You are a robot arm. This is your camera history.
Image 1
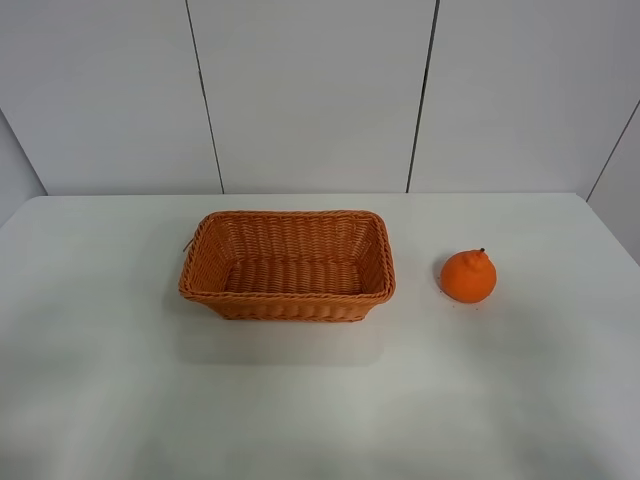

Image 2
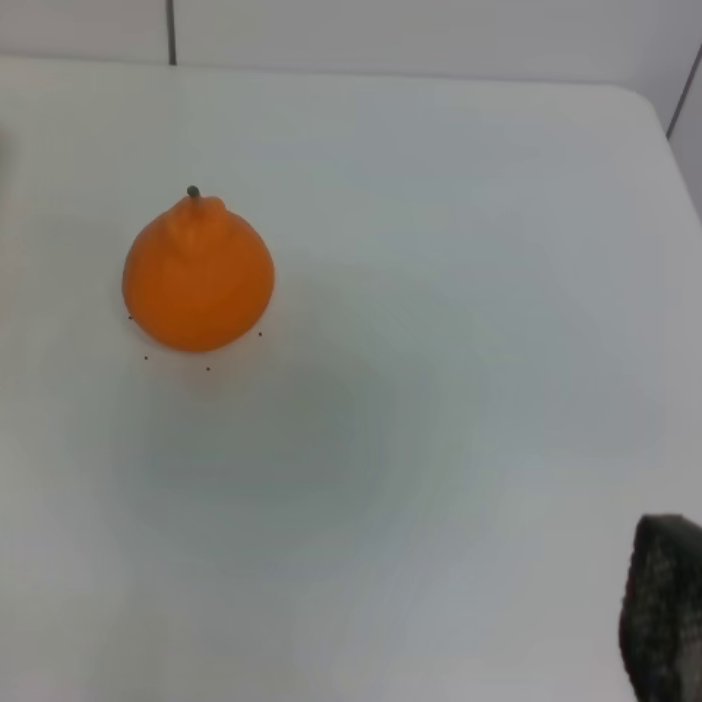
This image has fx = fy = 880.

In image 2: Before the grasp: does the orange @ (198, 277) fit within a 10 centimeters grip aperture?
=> Yes
